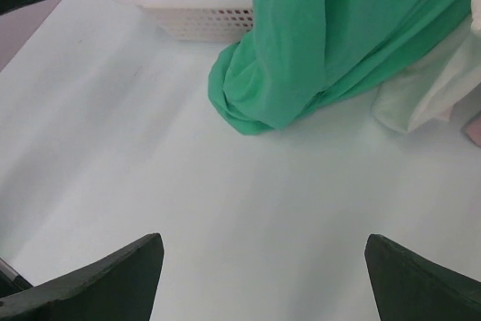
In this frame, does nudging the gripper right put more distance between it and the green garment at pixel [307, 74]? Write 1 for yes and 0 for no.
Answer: 0
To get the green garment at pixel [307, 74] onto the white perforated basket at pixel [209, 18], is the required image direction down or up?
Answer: up
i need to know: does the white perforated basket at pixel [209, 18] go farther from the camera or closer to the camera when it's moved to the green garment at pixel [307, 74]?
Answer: closer
